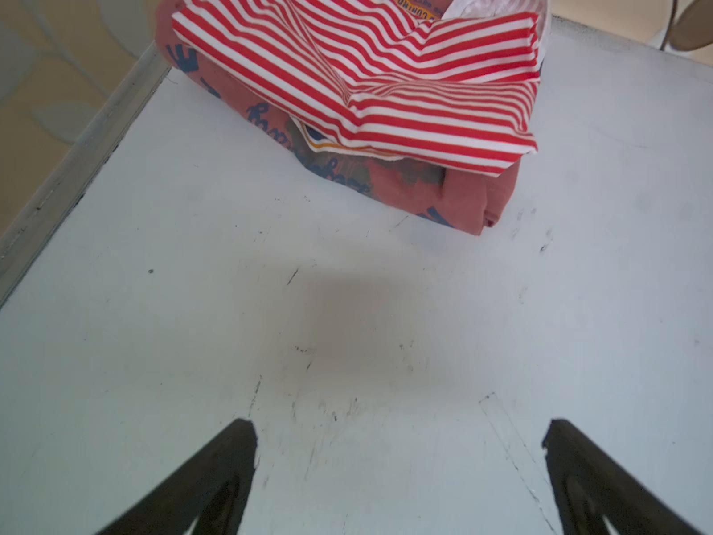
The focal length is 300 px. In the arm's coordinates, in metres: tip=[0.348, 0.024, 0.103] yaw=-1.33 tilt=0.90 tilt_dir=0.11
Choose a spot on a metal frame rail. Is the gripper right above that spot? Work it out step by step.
Metal frame rail: pixel (67, 170)
Spot straight below the gripper: (376, 422)
Gap right in the image ≈ -0.253 m
Gap up in the image ≈ 0.170 m
Image right, in the arm's axes = (cos(yaw), sin(yaw)) = (cos(-1.33), sin(-1.33)) = (0.238, -0.971)
Image up, in the arm's axes = (-sin(yaw), cos(yaw)) = (0.971, 0.238)
Move = gap right · image right + gap up · image up = -0.253 · (0.238, -0.971) + 0.170 · (0.971, 0.238) = (0.105, 0.286) m
Goal = tip + move = (0.348, 0.024) + (0.105, 0.286) = (0.453, 0.310) m
Length of the move = √(0.105² + 0.286²) = 0.305 m
Lined up (within 0.02 m)? 0.305 ≥ 0.02, so no
